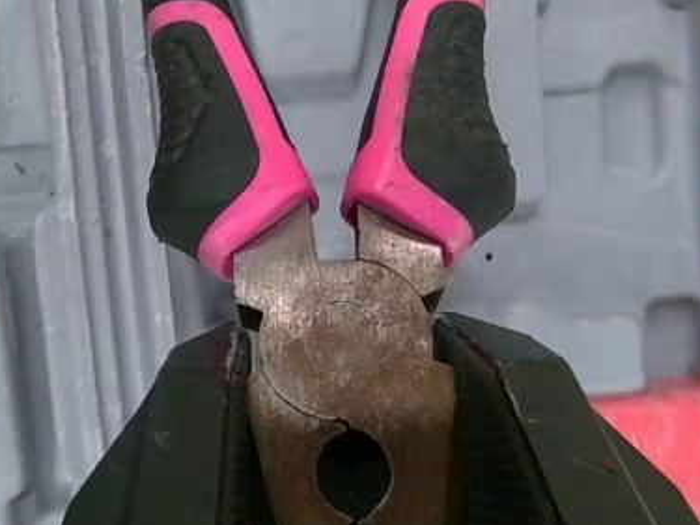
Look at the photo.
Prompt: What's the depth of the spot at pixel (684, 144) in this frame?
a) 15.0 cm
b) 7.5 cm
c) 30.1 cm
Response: a

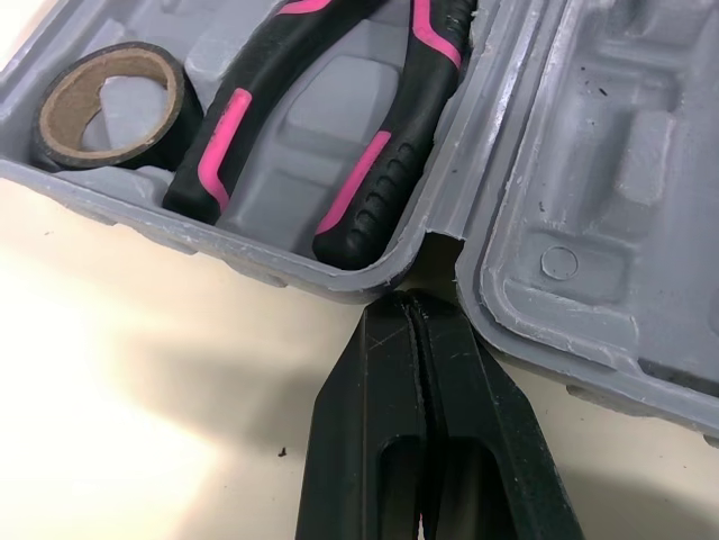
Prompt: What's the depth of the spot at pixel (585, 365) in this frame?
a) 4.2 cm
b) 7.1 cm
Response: b

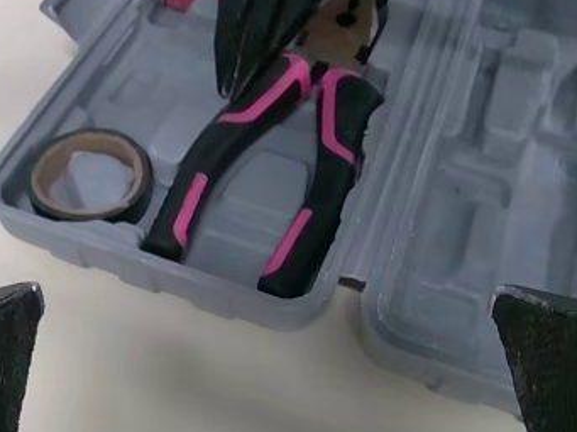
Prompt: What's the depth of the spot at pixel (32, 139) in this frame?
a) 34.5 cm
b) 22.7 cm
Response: b

